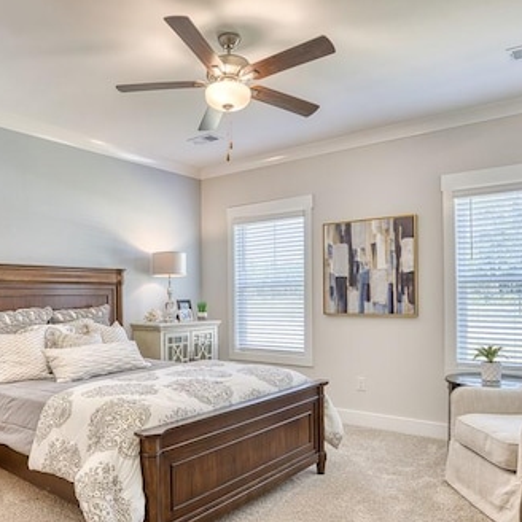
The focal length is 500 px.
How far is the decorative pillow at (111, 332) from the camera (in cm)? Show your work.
Edge pixels: (90, 331), (126, 330)
Actual size ≈ 30.1 cm
Size in the image = √((126 − 90)² + (331 − 330)²) = 36 px
Depth = focal length × actual size ÷ size in the image = 500 × 30.1 ÷ 36 = 418.1 cm
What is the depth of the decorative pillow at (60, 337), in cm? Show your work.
Edge pixels: (44, 334), (74, 334)
Actual size ≈ 22.7 cm
Size in the image = 74 − 44 = 30 px
Depth = focal length × actual size ÷ size in the image = 500 × 22.7 ÷ 30 = 378.3 cm
